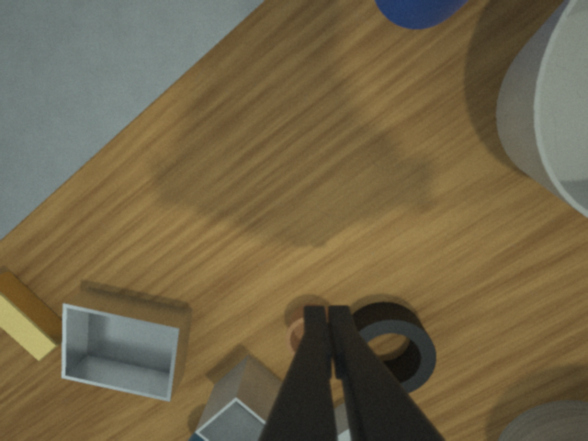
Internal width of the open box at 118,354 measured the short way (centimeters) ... 4.5
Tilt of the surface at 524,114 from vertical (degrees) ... 16
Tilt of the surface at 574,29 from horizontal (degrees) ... 0
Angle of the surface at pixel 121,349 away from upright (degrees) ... 90
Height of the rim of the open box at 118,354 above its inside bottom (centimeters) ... 1.8
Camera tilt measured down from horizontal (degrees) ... 76
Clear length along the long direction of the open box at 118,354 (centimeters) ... 6.1
